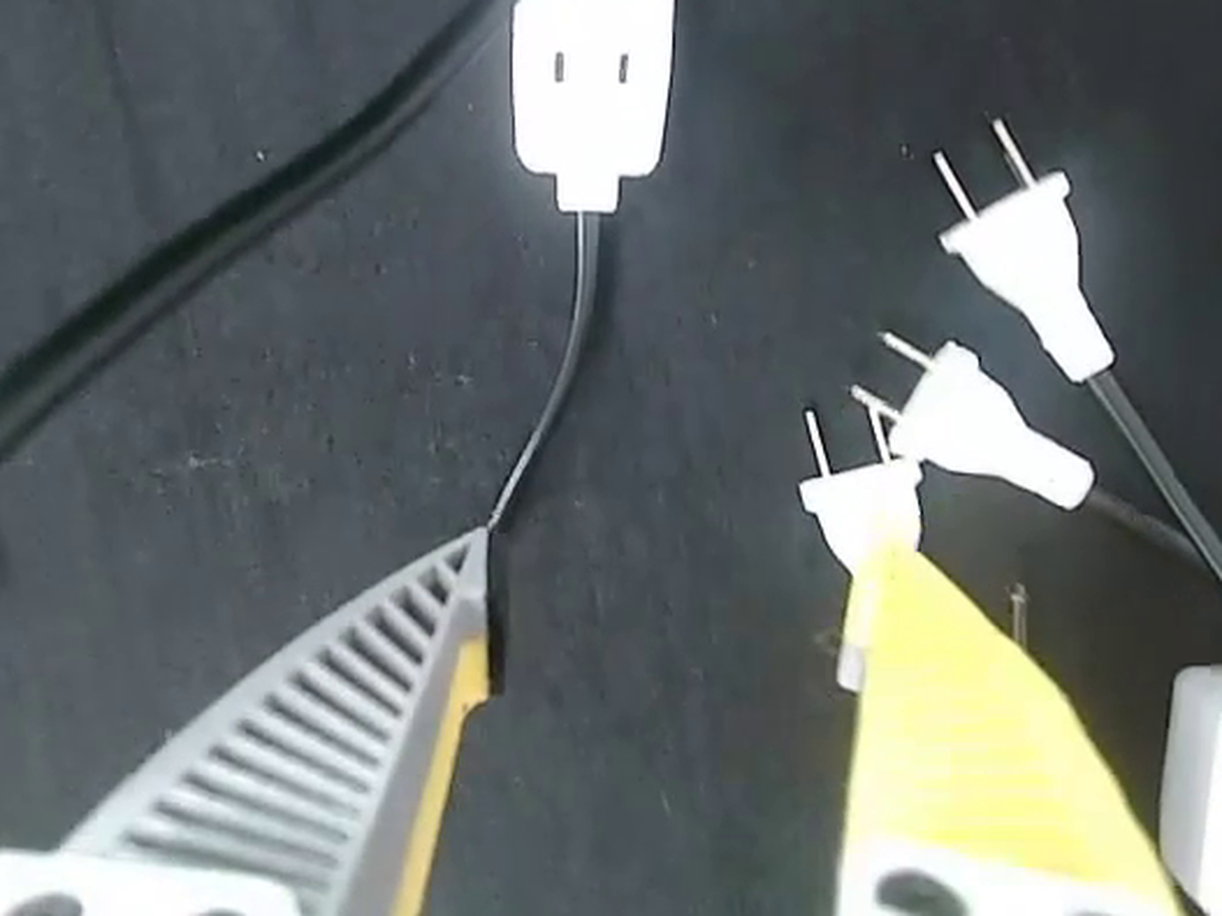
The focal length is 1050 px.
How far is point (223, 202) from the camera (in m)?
0.21
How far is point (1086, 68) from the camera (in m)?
0.20
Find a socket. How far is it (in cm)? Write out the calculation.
Position in the image: (592, 47)
Opposite edges: (513, 35), (672, 44)
Span in pixels = sqrt((672 - 513)^2 + (44 - 35)^2) = 159 px
Real span ≈ 2.9 cm
Depth = focal length * real span / span in pixels = 1050 * 2.9 / 159 = 19.2 cm
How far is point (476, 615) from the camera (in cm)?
11.4
